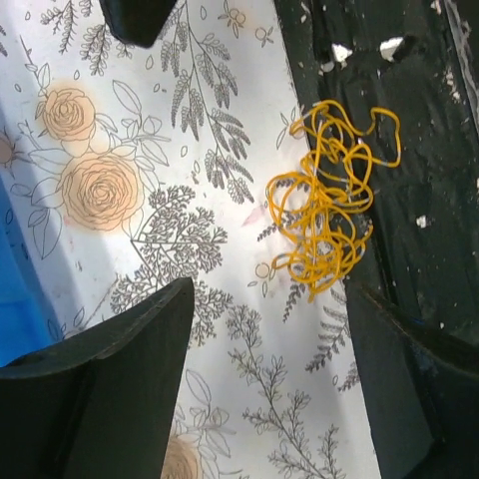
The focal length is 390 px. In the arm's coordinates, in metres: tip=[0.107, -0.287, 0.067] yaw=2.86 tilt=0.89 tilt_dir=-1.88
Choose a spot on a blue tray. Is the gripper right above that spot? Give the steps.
Blue tray: pixel (5, 328)
Going straight down, the gripper lands at: (267, 280)
Gap right in the image ≈ -0.104 m
Gap up in the image ≈ -0.016 m
Image right, in the arm's axes = (cos(yaw), sin(yaw)) = (cos(2.86), sin(2.86)) = (-0.961, 0.278)
Image up, in the arm's axes = (-sin(yaw), cos(yaw)) = (-0.278, -0.961)
Move = gap right * image right + gap up * image up = -0.104 * (-0.961, 0.278) + (-0.016) * (-0.278, -0.961) = (0.104, -0.014) m
Goal = tip + move = (0.107, -0.287) + (0.104, -0.014) = (0.211, -0.301) m
Length of the move = sqrt(0.104^2 + (-0.014)^2) = 0.105 m
Lined up (within 0.02 m)? 0.105 >= 0.02, so no
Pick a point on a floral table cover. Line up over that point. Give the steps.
Floral table cover: pixel (132, 159)
Going straight down, the gripper lands at: (267, 280)
Gap right in the image ≈ -0.068 m
Gap up in the image ≈ 0.059 m
Image right, in the arm's axes = (cos(yaw), sin(yaw)) = (cos(2.86), sin(2.86)) = (-0.961, 0.278)
Image up, in the arm's axes = (-sin(yaw), cos(yaw)) = (-0.278, -0.961)
Move = gap right * image right + gap up * image up = -0.068 * (-0.961, 0.278) + 0.059 * (-0.278, -0.961) = (0.049, -0.076) m
Goal = tip + move = (0.107, -0.287) + (0.049, -0.076) = (0.156, -0.363) m
Length of the move = sqrt(0.049^2 + (-0.076)^2) = 0.090 m
Lined up before the move (within 0.02 m)? 0.090 >= 0.02, so no
